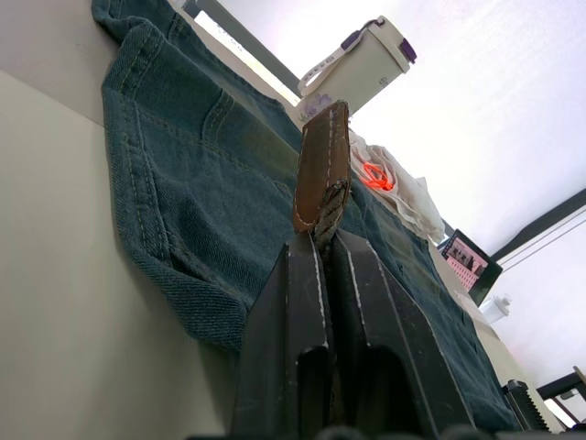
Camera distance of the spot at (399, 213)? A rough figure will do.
71 cm
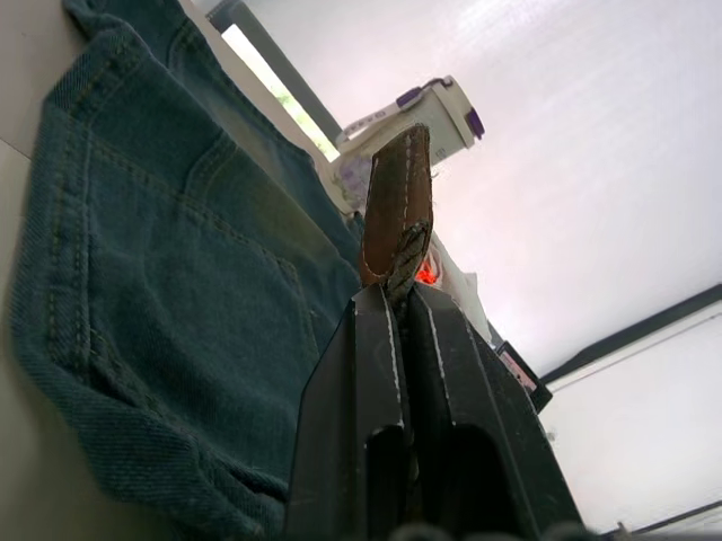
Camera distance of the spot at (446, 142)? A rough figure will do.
51 cm
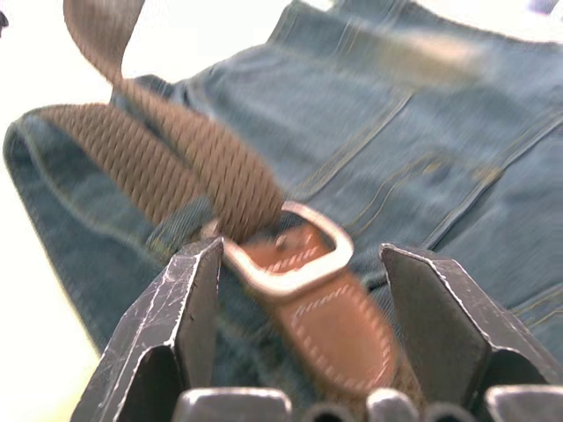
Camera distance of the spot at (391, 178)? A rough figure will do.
18 cm
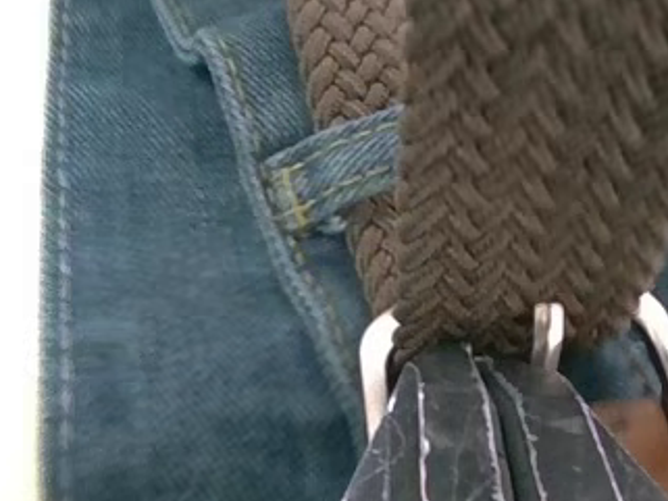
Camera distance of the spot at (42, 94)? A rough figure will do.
15 cm
